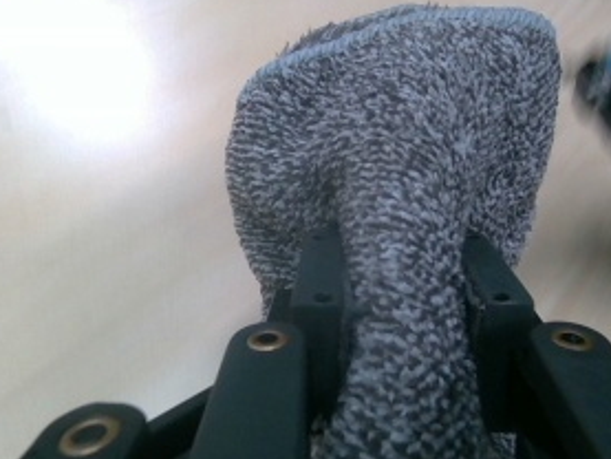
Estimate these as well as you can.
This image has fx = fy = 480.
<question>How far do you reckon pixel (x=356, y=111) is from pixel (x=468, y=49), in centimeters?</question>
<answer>2.7</answer>
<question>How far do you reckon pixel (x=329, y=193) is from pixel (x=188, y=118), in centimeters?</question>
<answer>16.6</answer>
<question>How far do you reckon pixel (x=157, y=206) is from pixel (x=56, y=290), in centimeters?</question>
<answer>5.0</answer>
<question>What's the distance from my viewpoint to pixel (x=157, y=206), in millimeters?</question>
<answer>209</answer>
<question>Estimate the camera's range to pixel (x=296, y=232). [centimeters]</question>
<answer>10.5</answer>
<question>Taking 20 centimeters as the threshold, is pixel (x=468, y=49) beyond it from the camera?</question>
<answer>nope</answer>
